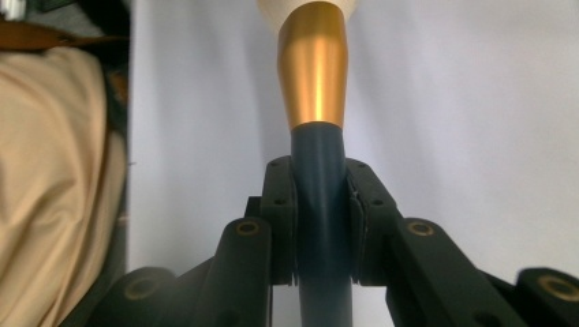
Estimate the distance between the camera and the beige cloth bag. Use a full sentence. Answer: Along the camera's viewing axis, the beige cloth bag is 24 cm out.
